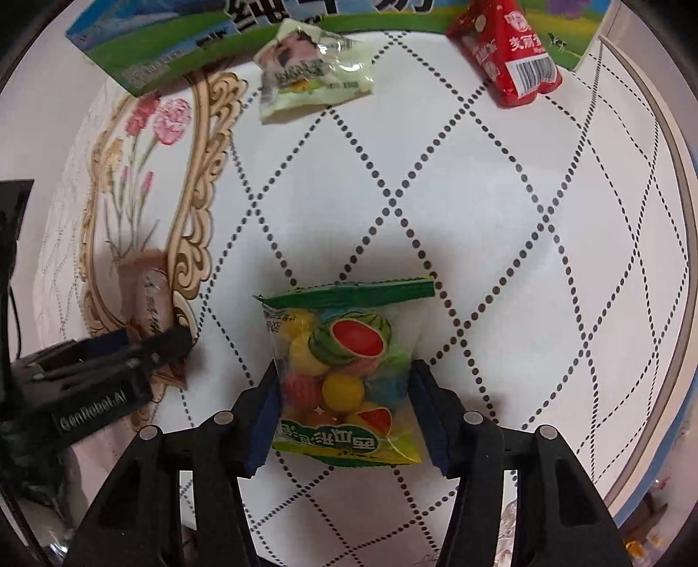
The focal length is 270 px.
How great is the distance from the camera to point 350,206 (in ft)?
0.32

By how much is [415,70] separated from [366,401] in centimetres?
13.8

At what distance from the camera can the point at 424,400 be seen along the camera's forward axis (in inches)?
3.38

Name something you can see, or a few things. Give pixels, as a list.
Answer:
- pale green snack sachet (312,71)
- red triangular snack pack (508,54)

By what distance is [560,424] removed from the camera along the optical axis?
0.265ft

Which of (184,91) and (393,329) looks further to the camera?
(184,91)

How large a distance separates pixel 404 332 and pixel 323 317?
2.9 centimetres

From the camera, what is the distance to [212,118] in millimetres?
111

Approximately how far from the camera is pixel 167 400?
130 millimetres

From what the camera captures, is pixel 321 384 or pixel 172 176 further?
pixel 172 176

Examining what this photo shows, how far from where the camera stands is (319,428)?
0.318 feet

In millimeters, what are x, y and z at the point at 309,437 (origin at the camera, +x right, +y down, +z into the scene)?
(-15, 58, 99)

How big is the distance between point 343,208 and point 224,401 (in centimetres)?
10.8

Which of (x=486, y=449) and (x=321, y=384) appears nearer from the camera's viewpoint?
(x=486, y=449)

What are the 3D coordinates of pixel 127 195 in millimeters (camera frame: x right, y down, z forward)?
(-145, -67, 126)

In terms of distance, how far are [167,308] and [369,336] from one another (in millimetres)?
111

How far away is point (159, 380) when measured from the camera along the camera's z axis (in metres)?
0.12

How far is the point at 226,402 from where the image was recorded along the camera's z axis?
0.12 m
